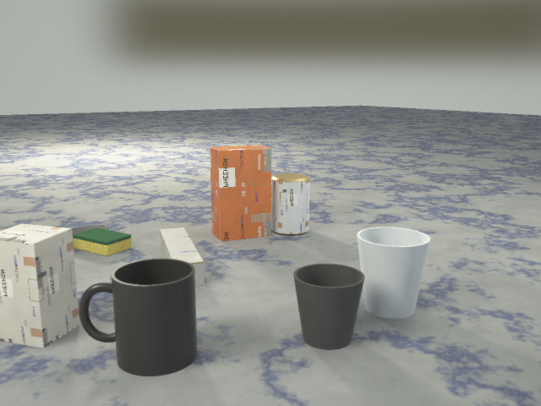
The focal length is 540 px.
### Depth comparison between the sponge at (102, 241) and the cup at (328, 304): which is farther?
sponge

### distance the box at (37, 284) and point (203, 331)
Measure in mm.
191

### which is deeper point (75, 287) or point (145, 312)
point (75, 287)

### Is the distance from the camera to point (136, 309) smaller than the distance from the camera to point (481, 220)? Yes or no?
Yes

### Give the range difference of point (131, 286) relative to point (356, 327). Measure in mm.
-128

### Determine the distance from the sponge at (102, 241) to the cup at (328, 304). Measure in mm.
483

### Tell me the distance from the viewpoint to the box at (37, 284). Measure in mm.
582

